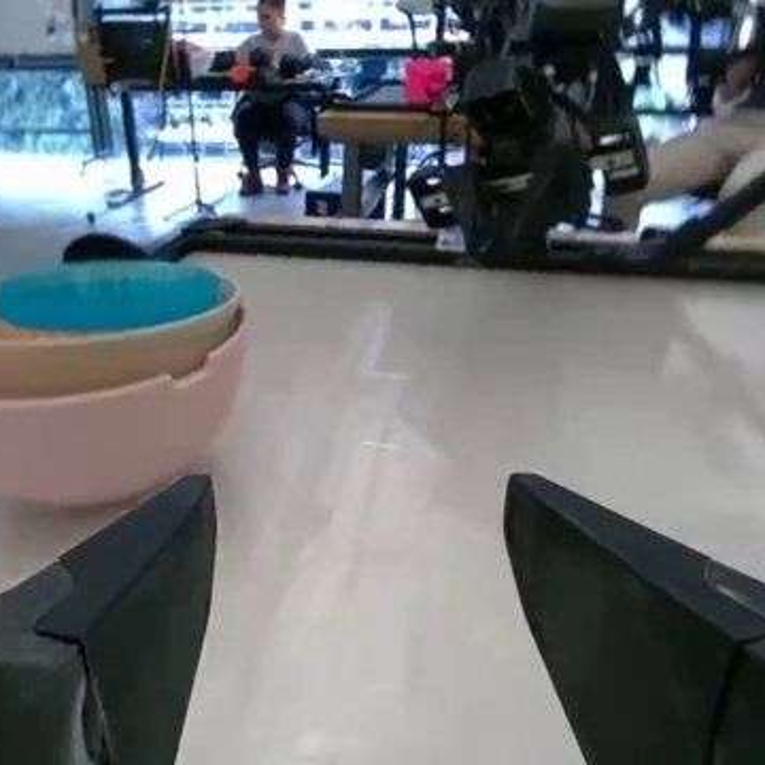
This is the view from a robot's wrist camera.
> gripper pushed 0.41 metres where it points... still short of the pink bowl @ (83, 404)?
no
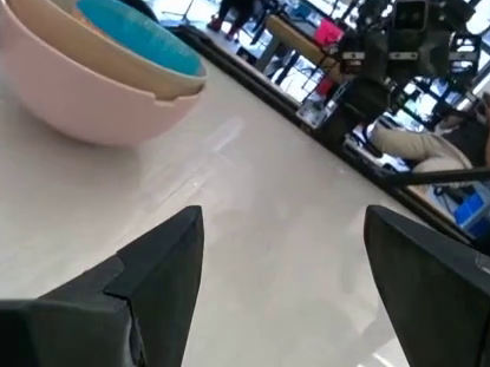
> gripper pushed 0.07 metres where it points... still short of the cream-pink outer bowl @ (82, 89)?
yes
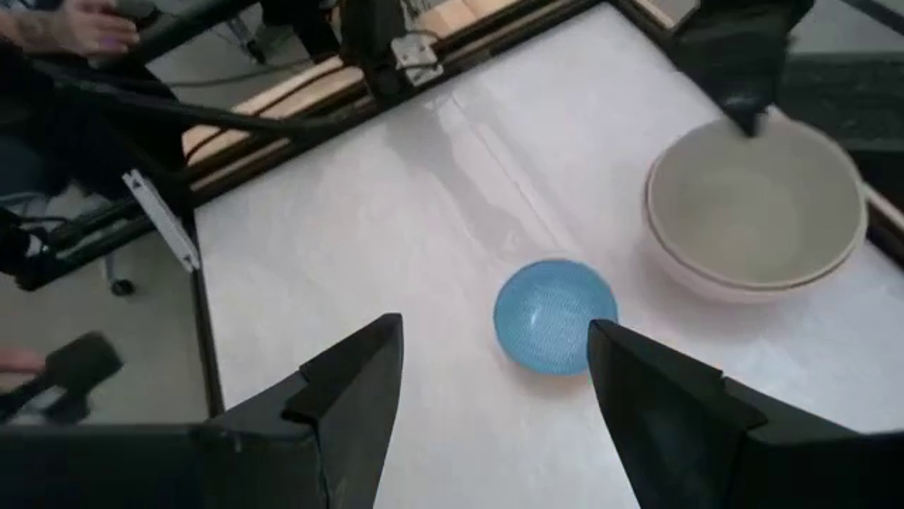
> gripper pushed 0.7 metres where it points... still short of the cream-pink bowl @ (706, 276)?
no
